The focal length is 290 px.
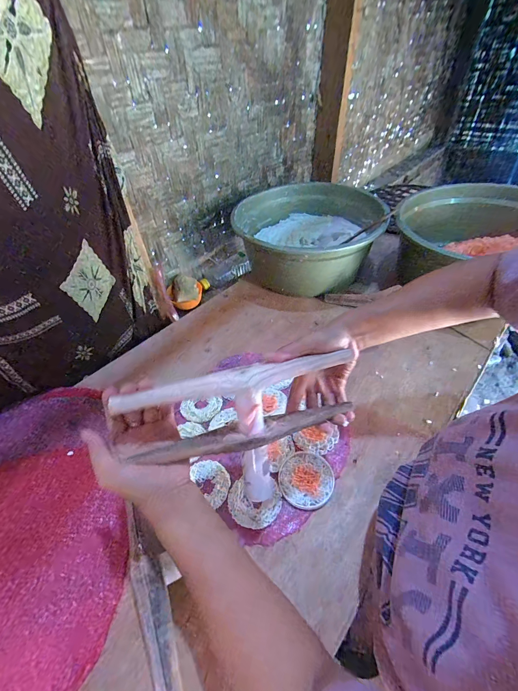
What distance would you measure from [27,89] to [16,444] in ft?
1.895

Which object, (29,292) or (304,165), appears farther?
(304,165)

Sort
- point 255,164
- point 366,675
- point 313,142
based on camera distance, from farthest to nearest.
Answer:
point 313,142 → point 255,164 → point 366,675

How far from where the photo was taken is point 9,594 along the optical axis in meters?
0.386

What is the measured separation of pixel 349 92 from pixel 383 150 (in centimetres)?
56.1

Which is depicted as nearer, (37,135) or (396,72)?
(37,135)

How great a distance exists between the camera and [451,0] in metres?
1.455

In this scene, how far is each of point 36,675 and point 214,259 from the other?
964 millimetres

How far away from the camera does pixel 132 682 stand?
33.4 cm

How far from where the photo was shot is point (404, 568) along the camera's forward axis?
0.860 feet

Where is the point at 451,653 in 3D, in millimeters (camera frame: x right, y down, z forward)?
(119, 191, 182)

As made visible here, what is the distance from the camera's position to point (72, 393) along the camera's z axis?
24.36 inches

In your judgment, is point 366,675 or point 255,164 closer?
point 366,675

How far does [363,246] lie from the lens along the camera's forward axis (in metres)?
0.691

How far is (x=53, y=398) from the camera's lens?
61.3 cm

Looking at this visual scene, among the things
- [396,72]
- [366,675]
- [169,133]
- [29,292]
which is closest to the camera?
[366,675]

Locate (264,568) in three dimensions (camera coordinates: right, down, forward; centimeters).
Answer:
(0.7, 30.2, 40.0)

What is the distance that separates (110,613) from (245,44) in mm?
1152

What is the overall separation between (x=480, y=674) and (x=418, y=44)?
1914 mm

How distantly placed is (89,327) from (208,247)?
19.15 inches

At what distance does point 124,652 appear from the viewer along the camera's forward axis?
35.1cm

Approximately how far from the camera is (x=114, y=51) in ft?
1.861

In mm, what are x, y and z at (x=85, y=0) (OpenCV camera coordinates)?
(-298, -595, 508)
